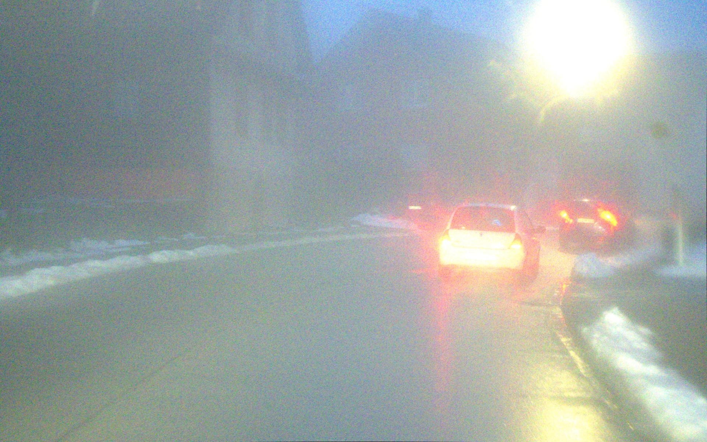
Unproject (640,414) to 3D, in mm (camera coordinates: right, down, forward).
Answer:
(2053, 1392, 8940)

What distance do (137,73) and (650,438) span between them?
26358mm

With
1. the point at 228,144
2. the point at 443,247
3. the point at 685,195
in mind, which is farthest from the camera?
the point at 228,144

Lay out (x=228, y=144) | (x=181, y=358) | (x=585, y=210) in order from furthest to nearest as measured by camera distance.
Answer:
(x=585, y=210)
(x=228, y=144)
(x=181, y=358)

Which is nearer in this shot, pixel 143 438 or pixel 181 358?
pixel 143 438

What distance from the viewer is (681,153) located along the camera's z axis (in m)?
24.8

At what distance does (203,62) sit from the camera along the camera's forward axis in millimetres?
32360

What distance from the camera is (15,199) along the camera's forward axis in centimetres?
2256

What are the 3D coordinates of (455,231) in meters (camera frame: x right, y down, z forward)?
(1.84, 0.27, 22.36)

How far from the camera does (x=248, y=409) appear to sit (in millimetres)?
8695

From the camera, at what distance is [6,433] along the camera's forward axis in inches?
287

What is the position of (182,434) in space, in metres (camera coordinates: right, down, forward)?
(-1.05, 1.35, 7.87)

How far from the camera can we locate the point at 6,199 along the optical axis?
22318mm

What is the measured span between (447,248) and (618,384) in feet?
38.6

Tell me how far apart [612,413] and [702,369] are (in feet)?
6.80

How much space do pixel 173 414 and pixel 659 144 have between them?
18.2 metres

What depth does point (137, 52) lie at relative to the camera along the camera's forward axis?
108 feet

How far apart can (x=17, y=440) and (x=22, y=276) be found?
9.20 metres

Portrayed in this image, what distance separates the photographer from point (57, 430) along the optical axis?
306 inches

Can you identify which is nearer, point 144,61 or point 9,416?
point 9,416

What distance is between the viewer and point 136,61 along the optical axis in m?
32.8

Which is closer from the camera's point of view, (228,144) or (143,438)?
(143,438)

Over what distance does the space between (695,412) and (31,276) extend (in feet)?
34.3
